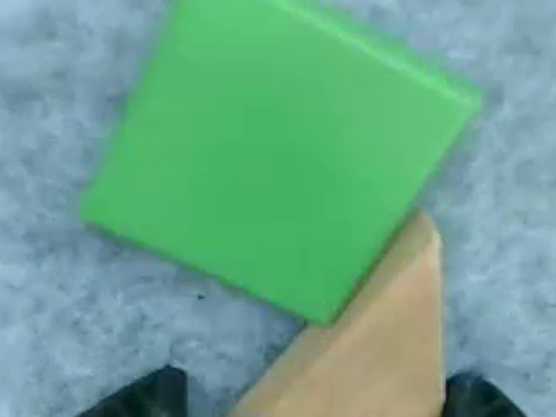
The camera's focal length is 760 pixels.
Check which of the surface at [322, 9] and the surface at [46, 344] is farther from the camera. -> The surface at [46, 344]
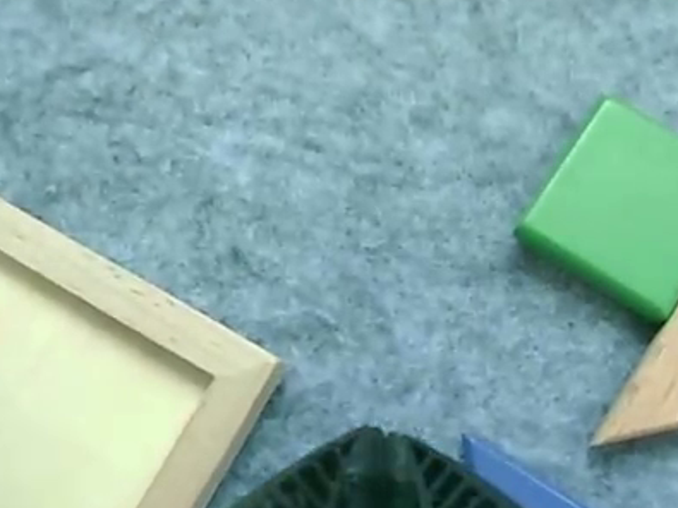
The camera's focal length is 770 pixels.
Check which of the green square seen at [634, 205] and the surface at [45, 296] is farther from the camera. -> The surface at [45, 296]
